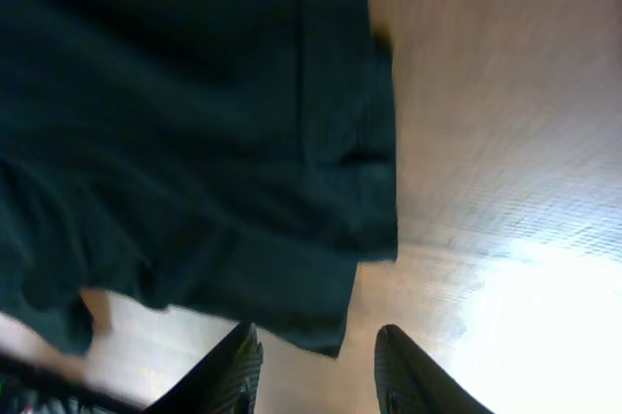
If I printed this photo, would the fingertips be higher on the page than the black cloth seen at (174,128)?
no

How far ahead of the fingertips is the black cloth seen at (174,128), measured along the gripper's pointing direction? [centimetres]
17.4

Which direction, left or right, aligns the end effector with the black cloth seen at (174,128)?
left

